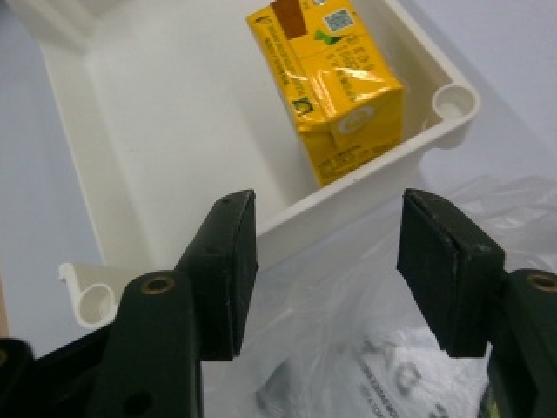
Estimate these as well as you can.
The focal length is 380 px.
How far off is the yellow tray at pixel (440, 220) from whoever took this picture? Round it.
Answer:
I can't answer that: there isn't a yellow tray in the photo.
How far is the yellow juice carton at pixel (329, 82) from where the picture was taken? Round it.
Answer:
The yellow juice carton at pixel (329, 82) sits about 13 centimetres away.
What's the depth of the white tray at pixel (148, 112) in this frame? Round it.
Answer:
Close to 29 centimetres.
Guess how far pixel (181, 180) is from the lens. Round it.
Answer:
The depth is 27 centimetres.
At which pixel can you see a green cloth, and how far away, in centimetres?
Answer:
I don't see a green cloth.
